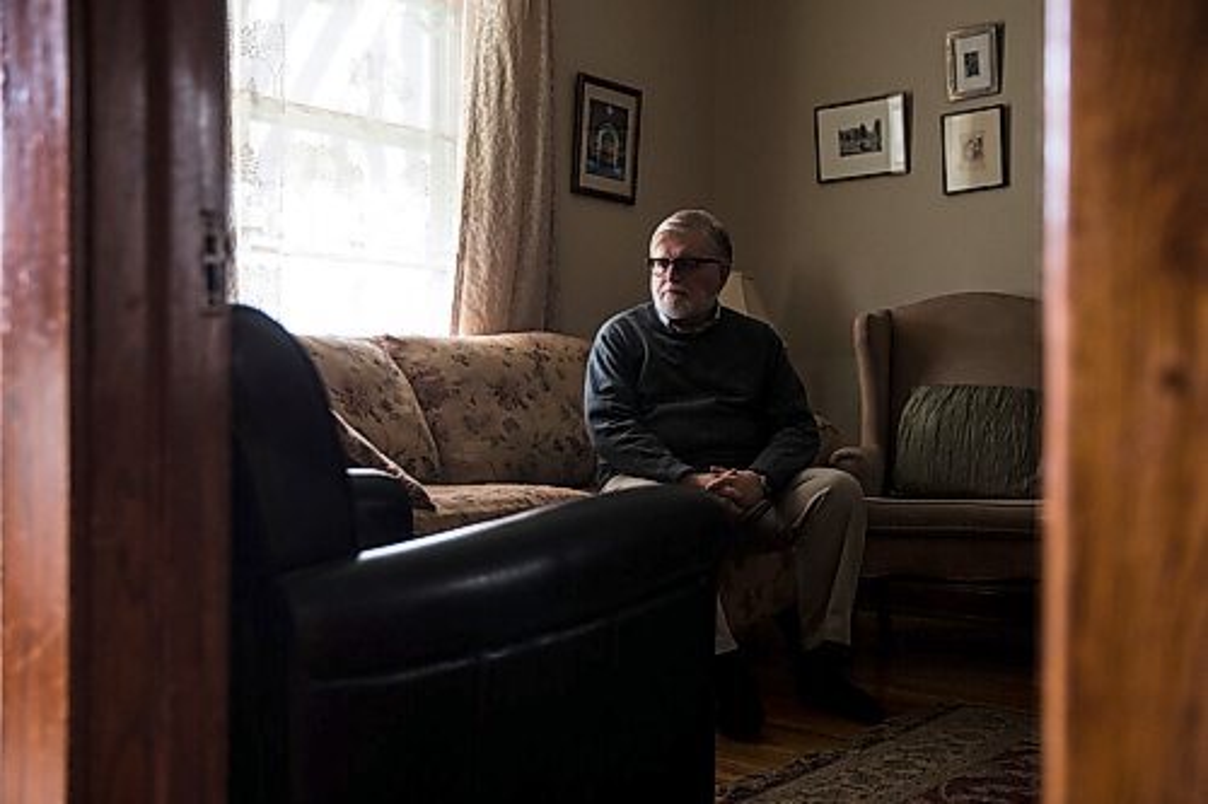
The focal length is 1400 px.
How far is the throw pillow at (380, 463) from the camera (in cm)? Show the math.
Opposite edges: (333, 418), (436, 507)
Physical size ≈ 24.0 cm
Size in the image = √((436 - 333)² + (507 - 418)²) = 136 px
Depth = focal length · physical size / size in the image = 1400 · 24.0 / 136 = 247.1 cm
